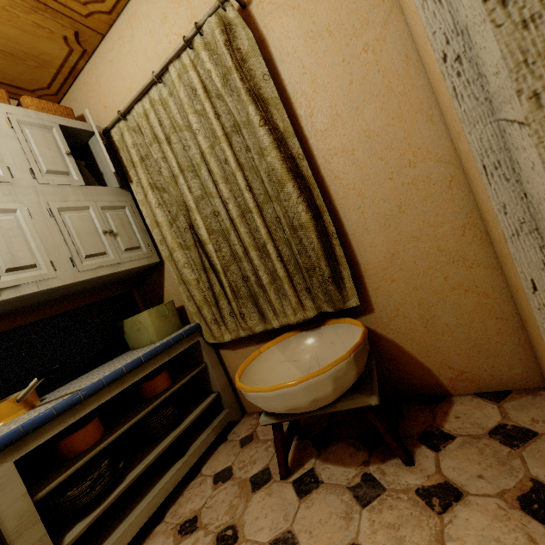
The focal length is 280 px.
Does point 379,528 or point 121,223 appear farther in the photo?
point 121,223

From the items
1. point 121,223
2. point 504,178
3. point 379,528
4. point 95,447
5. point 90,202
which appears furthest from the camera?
point 121,223

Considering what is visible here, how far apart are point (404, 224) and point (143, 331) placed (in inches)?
69.7

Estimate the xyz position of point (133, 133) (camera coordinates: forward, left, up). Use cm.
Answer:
(189, 96, 95)

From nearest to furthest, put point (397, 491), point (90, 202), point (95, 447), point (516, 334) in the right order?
point (397, 491), point (516, 334), point (95, 447), point (90, 202)

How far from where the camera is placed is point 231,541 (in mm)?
1172

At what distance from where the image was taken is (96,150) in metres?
2.10

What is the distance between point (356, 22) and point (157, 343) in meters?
2.07

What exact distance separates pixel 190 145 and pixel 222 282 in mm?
899

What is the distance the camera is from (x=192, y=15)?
1608mm

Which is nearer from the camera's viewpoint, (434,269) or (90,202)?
(434,269)

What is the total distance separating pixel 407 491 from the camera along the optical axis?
3.52ft

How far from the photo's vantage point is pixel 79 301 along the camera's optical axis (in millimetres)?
2028

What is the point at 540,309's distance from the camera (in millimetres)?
675

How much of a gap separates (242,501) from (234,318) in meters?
0.99

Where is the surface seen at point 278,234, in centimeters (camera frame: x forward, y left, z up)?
(160, -3, 22)

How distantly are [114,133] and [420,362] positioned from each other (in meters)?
2.46

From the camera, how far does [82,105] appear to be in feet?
7.18

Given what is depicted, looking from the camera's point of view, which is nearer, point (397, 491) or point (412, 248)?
point (397, 491)

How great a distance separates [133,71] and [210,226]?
1231 millimetres

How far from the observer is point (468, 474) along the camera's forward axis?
3.40 feet

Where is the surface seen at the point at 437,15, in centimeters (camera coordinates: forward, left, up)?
(63, -38, 59)

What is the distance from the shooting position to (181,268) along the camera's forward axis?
77.7 inches
